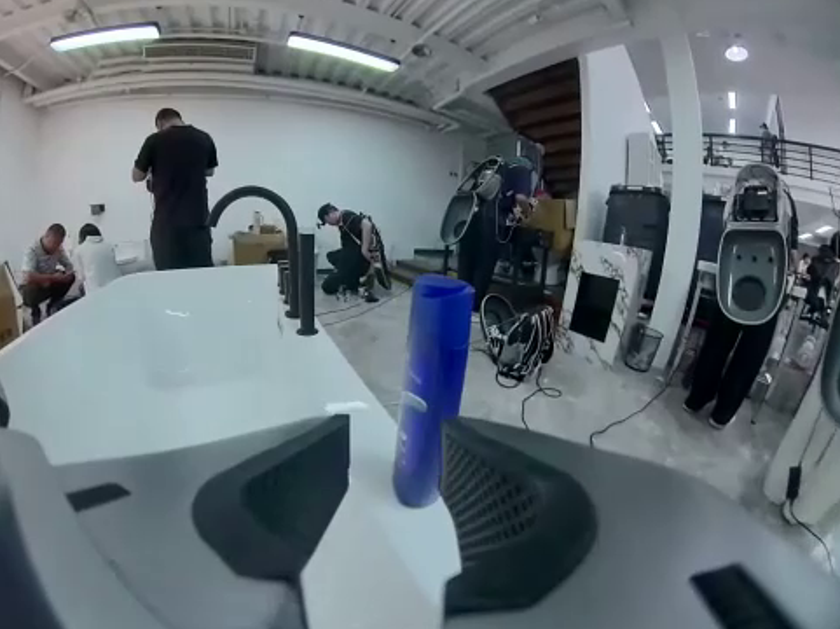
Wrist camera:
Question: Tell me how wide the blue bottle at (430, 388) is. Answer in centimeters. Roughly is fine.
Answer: Roughly 4 cm.

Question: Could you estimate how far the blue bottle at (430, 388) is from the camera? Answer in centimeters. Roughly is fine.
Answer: The camera is 15 cm from the blue bottle at (430, 388).

